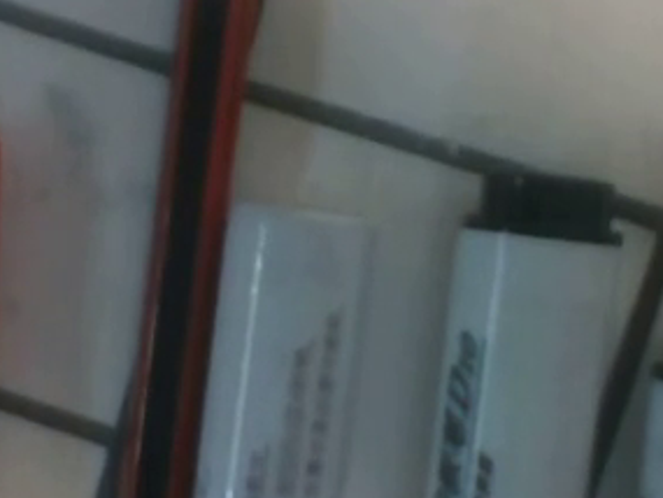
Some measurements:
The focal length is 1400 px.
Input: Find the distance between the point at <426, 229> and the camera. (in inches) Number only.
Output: 6
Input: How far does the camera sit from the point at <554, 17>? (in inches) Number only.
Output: 6
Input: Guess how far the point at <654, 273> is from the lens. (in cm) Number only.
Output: 14
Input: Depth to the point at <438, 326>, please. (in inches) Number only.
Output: 6
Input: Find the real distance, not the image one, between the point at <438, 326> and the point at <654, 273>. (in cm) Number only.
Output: 2
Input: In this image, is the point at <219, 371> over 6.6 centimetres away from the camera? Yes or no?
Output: yes
